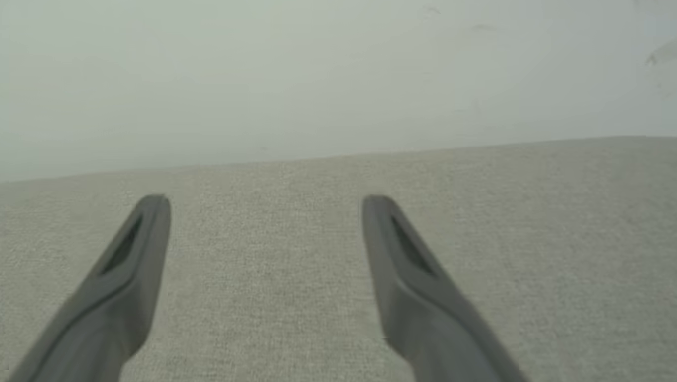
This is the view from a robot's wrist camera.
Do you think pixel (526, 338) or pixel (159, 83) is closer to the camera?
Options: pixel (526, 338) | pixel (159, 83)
pixel (526, 338)
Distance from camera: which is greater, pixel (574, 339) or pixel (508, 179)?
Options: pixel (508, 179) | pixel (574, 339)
pixel (508, 179)
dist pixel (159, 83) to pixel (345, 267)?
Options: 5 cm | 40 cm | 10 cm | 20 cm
40 cm
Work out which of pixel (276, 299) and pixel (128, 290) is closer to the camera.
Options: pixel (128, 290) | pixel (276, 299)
pixel (128, 290)
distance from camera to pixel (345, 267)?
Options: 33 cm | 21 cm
33 cm
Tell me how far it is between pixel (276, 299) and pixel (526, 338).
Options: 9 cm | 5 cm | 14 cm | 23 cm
14 cm
